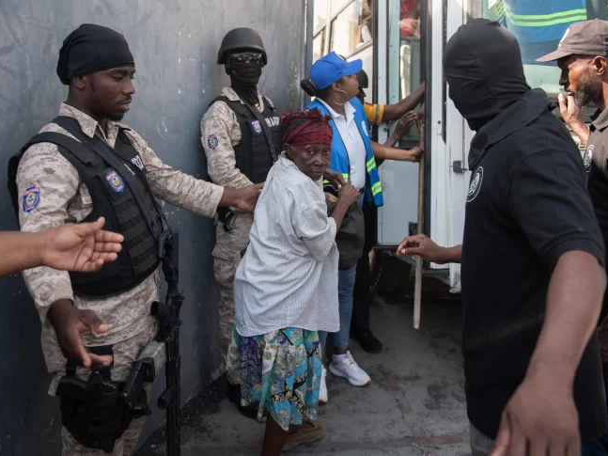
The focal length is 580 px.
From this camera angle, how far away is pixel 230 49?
3.33 meters

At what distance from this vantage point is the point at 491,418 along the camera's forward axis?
1590 millimetres

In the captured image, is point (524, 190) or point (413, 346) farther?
point (413, 346)

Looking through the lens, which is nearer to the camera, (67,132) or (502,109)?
(502,109)

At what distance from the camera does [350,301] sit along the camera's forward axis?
11.9 feet

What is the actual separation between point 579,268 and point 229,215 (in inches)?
94.4

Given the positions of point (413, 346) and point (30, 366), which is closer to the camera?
point (30, 366)

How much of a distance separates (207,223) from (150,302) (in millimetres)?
1330

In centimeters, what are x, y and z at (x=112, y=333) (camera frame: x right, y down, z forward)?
(-68, 37, 205)

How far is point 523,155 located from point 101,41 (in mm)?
1496

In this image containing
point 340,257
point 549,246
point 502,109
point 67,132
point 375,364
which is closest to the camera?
point 549,246

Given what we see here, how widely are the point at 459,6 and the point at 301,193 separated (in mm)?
1744

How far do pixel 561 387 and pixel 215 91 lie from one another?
9.70 feet

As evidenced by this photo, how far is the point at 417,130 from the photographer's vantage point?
4304 mm

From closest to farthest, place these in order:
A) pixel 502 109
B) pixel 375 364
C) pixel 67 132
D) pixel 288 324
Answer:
pixel 502 109, pixel 67 132, pixel 288 324, pixel 375 364

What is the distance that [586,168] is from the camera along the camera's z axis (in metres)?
2.19

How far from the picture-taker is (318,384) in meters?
2.62

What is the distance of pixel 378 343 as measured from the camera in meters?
4.24

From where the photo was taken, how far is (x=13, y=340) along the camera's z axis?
2.15 meters

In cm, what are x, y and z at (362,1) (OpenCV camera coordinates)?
(50, -194, 496)

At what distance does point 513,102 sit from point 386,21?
3.04 meters

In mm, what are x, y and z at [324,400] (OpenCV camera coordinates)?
(124, 1034, 3470)

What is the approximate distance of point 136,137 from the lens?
2.42 m
